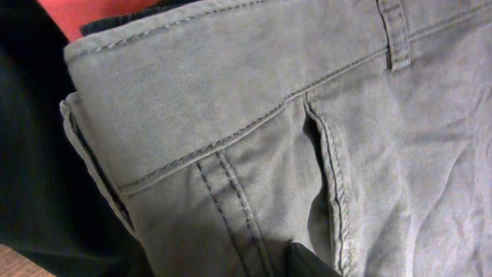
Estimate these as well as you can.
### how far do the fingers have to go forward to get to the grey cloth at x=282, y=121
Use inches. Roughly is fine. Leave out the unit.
1

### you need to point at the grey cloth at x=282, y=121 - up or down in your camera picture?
up

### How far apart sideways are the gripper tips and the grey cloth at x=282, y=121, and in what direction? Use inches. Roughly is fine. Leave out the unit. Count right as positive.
1

